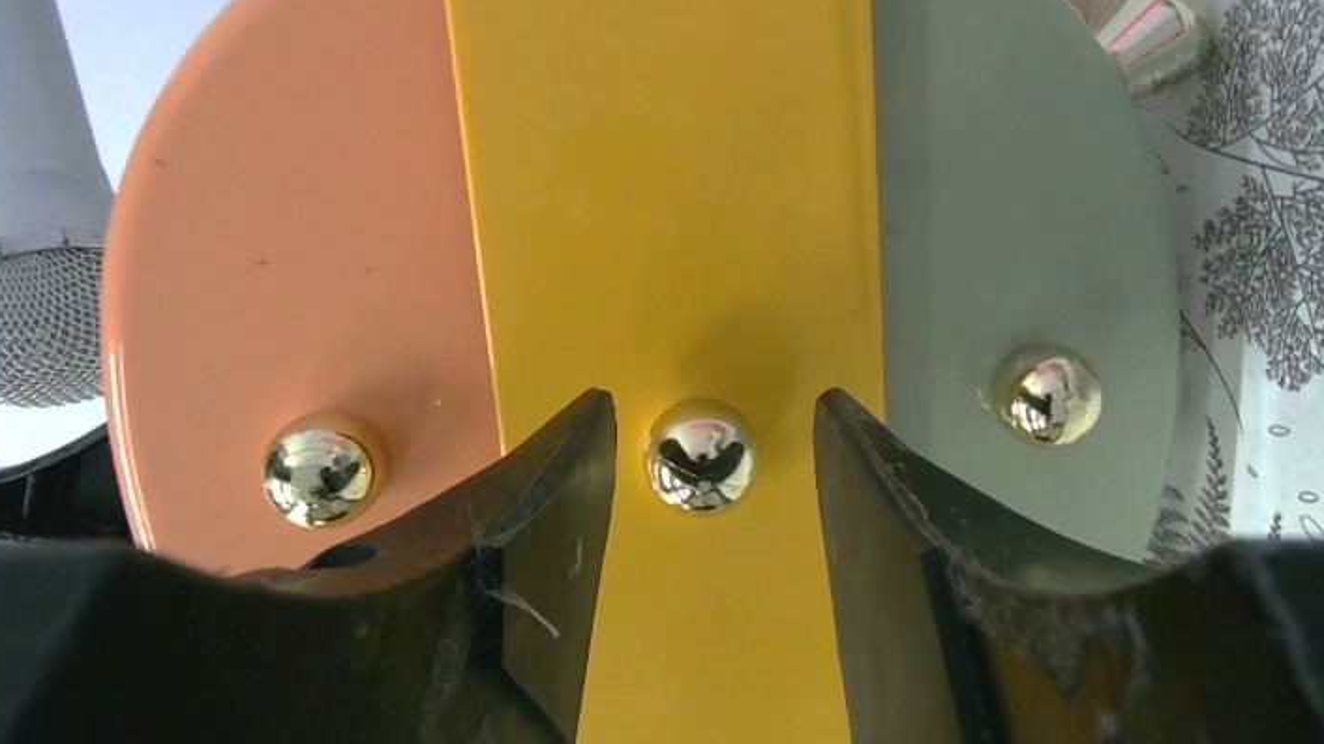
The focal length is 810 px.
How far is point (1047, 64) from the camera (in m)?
0.170
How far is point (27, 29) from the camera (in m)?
0.232
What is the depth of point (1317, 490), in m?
0.178
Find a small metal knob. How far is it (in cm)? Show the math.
Location: (702, 448)
Edges: (700, 401), (700, 510)
Size in the image = 510 - 401 = 109 px
Real size ~ 2.0 cm
Distance from the camera = focal length * real size / size in the image = 810 * 2.0 / 109 = 14.9 cm
